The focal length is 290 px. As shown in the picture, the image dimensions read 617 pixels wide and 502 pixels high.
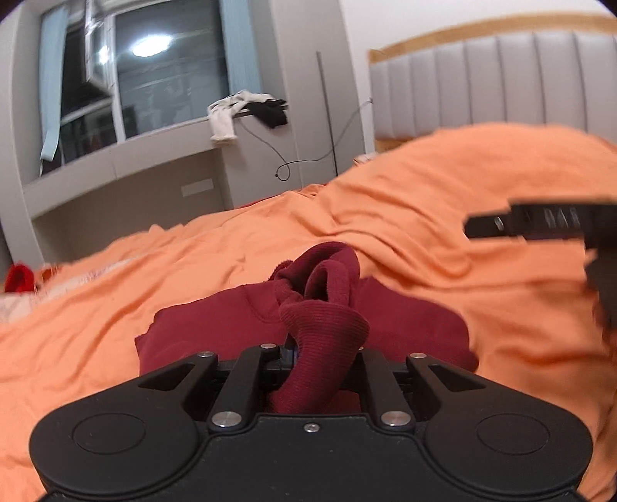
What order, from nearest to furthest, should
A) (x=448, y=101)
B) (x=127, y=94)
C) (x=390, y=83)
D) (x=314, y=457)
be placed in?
(x=314, y=457) → (x=448, y=101) → (x=390, y=83) → (x=127, y=94)

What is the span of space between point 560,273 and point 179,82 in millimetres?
2776

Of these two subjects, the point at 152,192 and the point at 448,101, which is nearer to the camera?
the point at 448,101

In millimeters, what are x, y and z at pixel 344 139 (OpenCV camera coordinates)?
(194, -887, 1873)

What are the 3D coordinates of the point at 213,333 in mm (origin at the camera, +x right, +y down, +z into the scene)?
(-107, 68, 282)

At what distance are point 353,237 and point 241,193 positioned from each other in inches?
57.64

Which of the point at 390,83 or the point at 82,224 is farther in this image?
the point at 82,224

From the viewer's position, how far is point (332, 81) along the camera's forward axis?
1.696 m

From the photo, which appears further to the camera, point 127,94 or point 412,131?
point 127,94

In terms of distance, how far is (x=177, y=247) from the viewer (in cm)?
55.0

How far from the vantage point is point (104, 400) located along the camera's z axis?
0.059 meters

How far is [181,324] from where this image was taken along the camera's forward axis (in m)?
0.293

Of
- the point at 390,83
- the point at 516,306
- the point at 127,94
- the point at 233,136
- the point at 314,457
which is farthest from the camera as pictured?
the point at 127,94

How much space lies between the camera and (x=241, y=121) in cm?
155.1

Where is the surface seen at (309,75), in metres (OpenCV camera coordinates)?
(-0.050, -1.283, 1.623)

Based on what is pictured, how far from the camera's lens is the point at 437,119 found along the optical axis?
1.057 meters

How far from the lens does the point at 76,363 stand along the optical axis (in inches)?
10.64

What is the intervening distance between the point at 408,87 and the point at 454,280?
3.859 feet

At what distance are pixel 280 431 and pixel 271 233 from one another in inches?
19.87

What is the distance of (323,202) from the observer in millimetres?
661

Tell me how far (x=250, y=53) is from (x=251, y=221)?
1.994 metres

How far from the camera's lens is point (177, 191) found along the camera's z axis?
200.0 centimetres

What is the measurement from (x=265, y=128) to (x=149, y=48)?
156.5 centimetres
